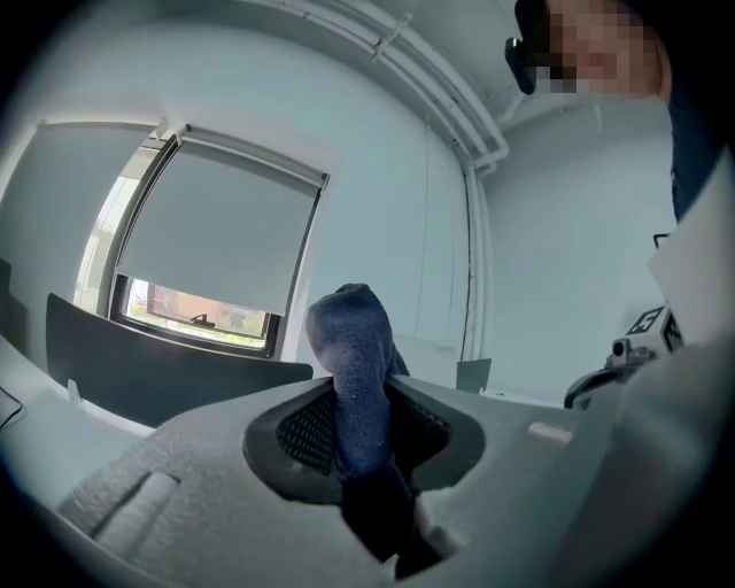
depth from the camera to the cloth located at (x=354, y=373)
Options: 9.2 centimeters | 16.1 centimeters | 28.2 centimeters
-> 9.2 centimeters
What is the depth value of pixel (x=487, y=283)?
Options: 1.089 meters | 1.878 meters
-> 1.089 meters
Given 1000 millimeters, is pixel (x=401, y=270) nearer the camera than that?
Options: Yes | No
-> Yes
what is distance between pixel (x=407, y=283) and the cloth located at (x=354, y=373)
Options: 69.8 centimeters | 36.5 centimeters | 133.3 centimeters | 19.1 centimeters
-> 69.8 centimeters
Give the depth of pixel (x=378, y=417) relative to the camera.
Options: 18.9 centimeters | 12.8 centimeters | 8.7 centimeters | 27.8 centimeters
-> 8.7 centimeters
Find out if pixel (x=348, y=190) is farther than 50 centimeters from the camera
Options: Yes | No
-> Yes
